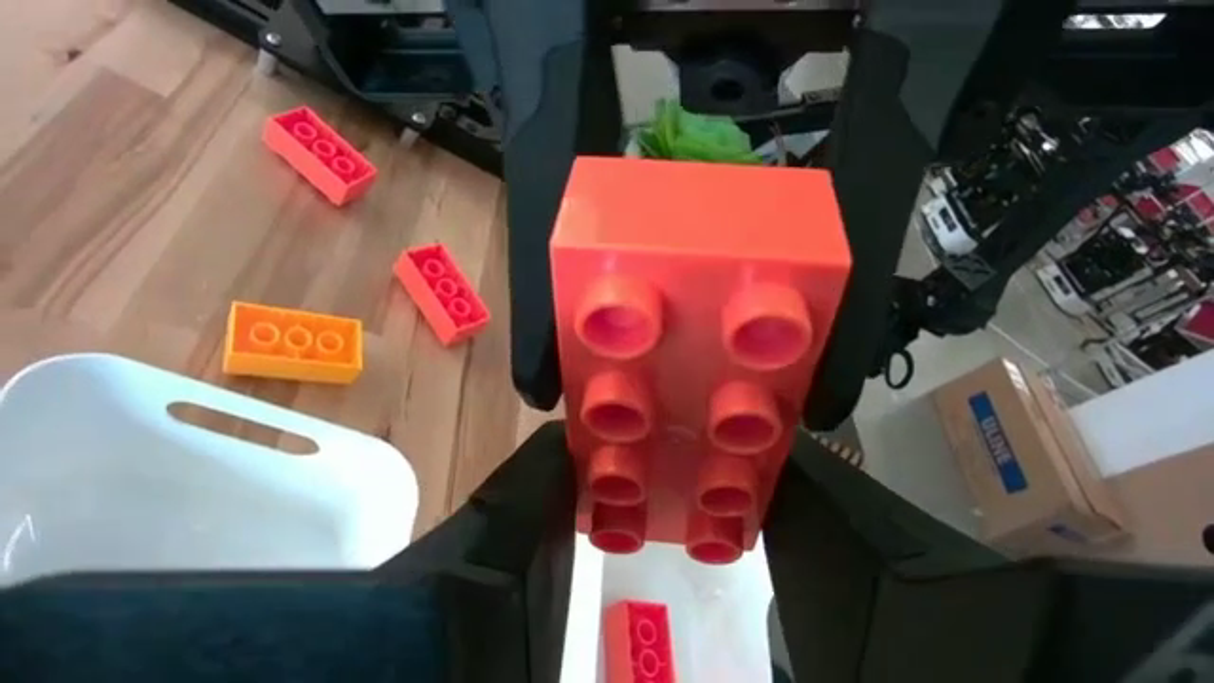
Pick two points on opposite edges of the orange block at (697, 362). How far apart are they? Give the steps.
Actual span ~ 3.2 cm
Edges: (559, 354), (815, 369)
Apparent span = sqrt((815 - 559)**2 + (369 - 354)**2) = 256 px
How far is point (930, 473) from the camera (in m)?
2.621
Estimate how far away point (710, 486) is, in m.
0.088
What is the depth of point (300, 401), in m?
0.327
